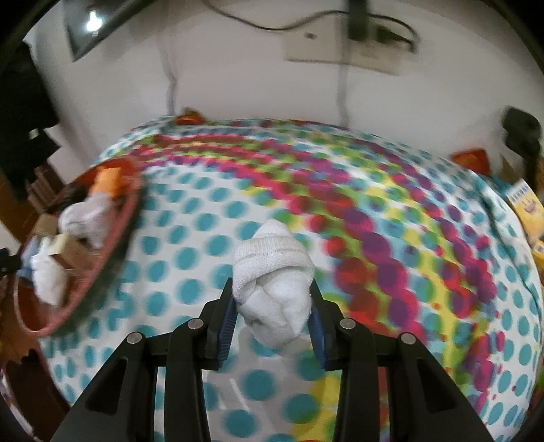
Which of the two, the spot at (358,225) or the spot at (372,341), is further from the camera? the spot at (358,225)
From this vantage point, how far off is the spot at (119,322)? approx. 146 mm
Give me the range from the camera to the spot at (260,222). approx. 204 mm
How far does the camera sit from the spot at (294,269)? approx. 100 mm
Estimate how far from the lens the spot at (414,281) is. approx. 147 mm
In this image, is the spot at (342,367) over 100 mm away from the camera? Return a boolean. false
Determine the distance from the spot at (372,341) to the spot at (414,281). approx. 120 mm
